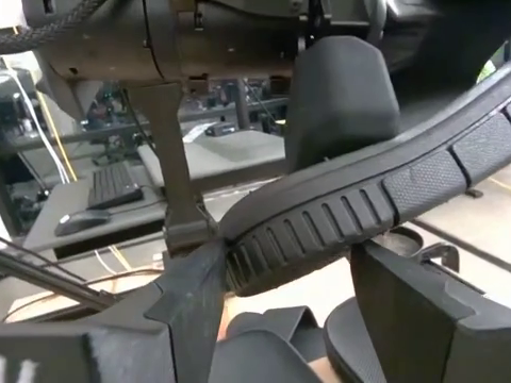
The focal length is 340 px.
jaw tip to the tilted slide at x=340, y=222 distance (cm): 2.0
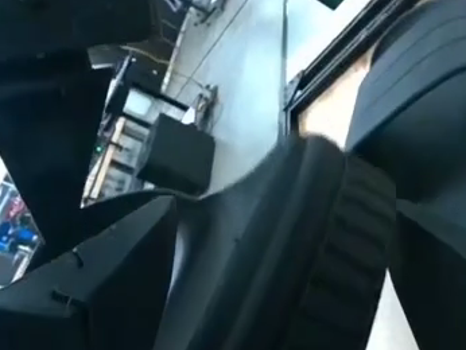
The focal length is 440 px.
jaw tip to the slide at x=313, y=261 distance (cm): 3.2
